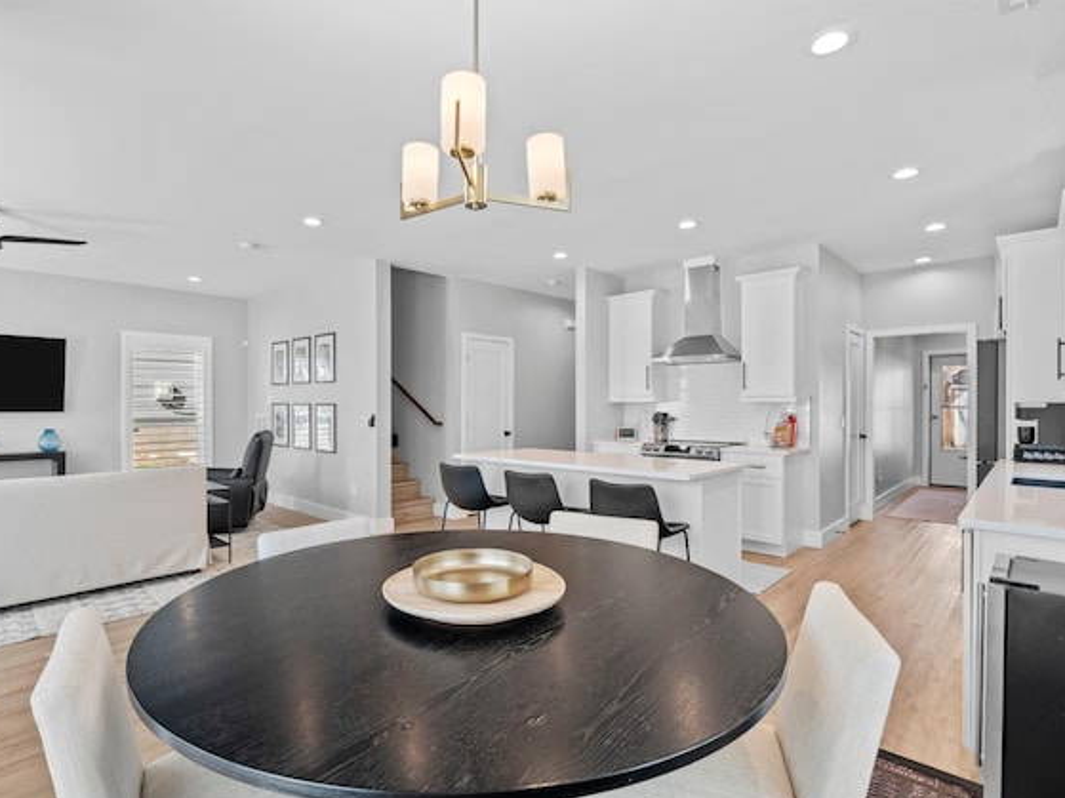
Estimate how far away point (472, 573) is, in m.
1.431
